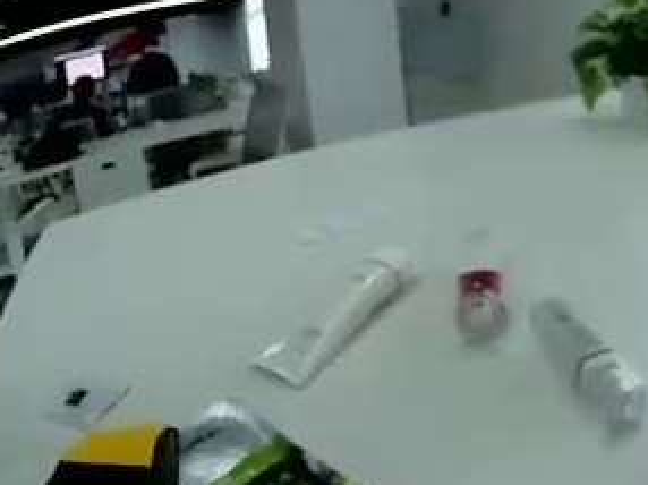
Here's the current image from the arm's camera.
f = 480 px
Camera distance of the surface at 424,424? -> 28.5 cm
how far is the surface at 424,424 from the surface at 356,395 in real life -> 5.7 cm
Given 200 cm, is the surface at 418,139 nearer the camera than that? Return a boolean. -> True
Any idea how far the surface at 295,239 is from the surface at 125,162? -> 187.3 cm
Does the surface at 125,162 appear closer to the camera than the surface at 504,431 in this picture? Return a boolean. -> False
